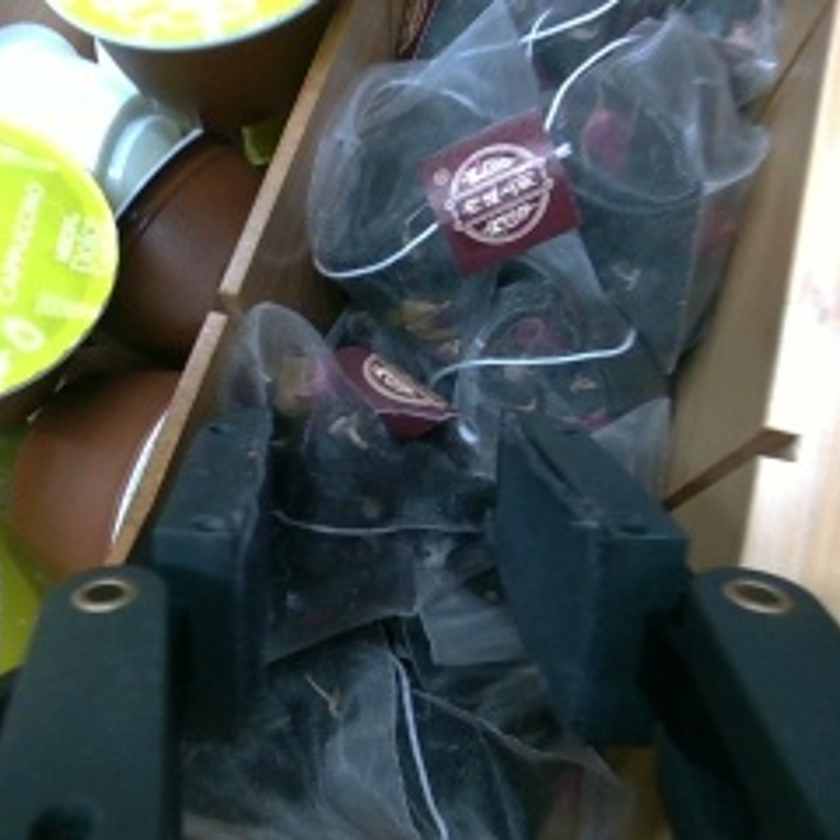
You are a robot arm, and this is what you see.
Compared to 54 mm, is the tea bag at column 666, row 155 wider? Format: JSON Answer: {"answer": false}
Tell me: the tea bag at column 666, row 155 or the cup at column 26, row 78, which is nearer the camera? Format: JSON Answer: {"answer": "tea bag"}
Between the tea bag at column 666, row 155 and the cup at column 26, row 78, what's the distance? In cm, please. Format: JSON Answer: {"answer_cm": 11.4}
